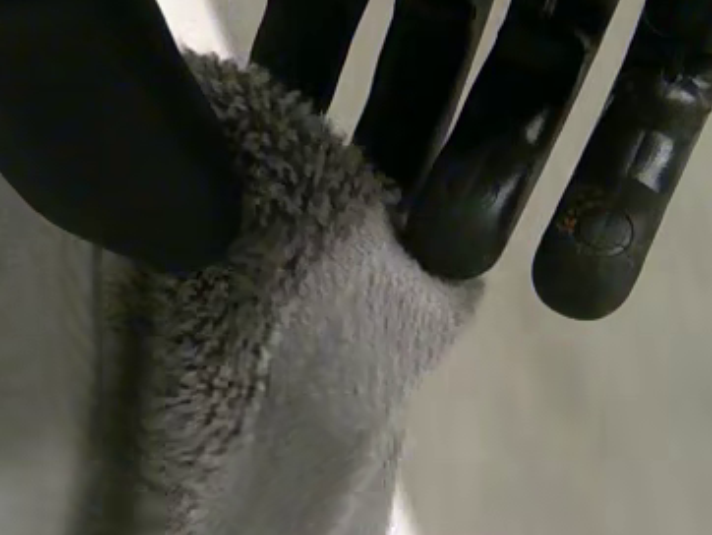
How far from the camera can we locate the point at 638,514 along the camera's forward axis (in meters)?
0.58

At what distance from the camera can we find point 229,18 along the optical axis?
0.70 metres

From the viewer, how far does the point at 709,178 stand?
569 millimetres

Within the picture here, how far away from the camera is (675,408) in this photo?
57.4 centimetres

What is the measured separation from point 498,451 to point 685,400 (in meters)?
0.15

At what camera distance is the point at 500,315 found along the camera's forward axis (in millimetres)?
618

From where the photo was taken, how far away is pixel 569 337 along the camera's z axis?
1.970 ft

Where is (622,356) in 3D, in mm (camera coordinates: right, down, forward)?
(202, 68, 587)

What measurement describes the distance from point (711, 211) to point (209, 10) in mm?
451

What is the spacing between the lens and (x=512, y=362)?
0.61 meters

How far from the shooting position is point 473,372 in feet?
2.05

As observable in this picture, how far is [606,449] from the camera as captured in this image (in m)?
0.59

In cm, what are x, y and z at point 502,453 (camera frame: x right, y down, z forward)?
(11.7, 14.9, 61.6)

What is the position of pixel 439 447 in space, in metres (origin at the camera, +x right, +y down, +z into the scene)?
(0.068, 0.148, 0.633)
